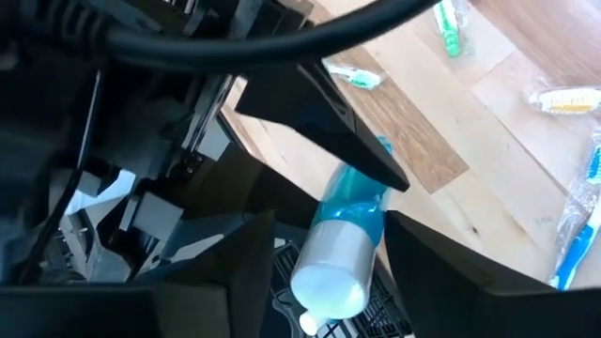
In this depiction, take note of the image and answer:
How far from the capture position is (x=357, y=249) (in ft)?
0.30

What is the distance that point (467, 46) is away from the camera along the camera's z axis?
257 millimetres

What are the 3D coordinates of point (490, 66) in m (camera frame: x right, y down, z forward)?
(0.157, -0.086, 0.249)

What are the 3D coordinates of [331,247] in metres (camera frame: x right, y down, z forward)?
(0.009, 0.023, 0.089)

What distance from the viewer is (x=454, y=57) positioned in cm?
26.5

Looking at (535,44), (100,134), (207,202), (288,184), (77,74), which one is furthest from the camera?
(535,44)

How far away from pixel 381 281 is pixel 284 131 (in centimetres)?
22.4

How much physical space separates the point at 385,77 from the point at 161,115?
0.27 metres

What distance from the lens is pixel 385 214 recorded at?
10.8 centimetres

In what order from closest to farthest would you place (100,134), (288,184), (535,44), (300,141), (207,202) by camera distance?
1. (100,134)
2. (207,202)
3. (288,184)
4. (535,44)
5. (300,141)

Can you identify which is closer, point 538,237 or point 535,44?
point 535,44

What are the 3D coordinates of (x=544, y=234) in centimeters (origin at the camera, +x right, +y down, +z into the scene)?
(20.2, 5.3, 25.0)

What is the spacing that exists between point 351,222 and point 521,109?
0.23 meters

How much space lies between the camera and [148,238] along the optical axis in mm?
124

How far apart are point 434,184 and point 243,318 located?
27.2cm

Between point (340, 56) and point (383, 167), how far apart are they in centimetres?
25.7

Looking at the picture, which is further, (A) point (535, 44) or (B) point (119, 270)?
(A) point (535, 44)

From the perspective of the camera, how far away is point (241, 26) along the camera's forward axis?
0.09m

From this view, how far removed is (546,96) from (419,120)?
0.10m

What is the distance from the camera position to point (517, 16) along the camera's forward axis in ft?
0.76

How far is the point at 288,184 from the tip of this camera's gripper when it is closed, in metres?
0.04

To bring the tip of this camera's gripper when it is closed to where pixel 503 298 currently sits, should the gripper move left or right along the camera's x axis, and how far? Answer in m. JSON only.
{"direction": "right", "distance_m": 0.024}

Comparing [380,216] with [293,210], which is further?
[293,210]

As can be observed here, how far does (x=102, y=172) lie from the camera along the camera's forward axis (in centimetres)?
9.6

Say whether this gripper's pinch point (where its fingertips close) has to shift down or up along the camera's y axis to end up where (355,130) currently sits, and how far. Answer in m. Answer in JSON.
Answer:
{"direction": "up", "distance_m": 0.032}

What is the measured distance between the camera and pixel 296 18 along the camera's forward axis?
83mm

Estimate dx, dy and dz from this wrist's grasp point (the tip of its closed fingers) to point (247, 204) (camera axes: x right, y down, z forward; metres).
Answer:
(-0.032, -0.005, 0.016)
